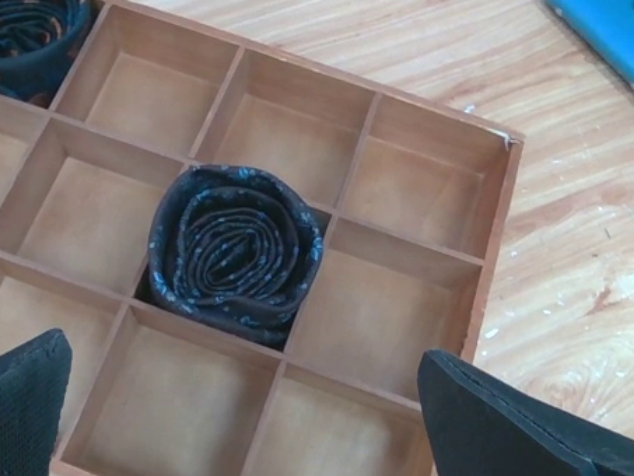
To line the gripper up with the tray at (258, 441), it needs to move 0.2 inches right.
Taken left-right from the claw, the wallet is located 10.1 inches right.
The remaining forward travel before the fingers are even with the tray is 2.0 inches.
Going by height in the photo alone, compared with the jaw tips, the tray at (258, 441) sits lower.
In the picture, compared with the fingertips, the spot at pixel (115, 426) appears lower.
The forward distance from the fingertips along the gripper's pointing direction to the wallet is 12.7 inches.
